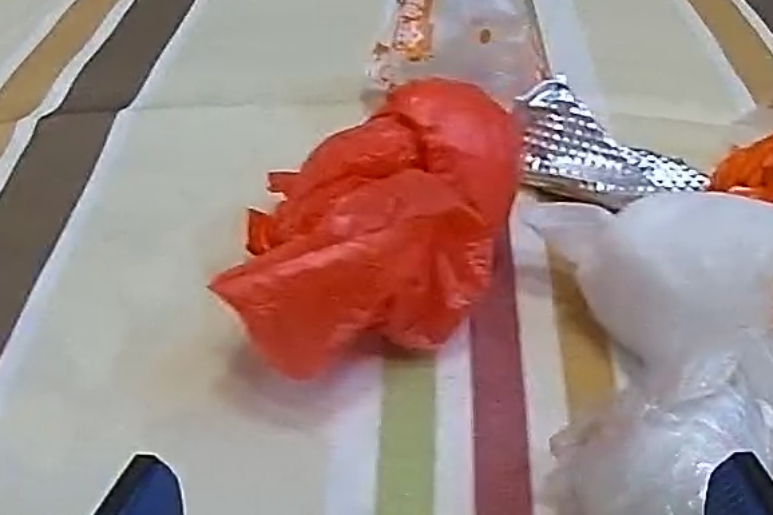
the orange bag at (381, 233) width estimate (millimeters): 52
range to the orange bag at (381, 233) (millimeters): 159
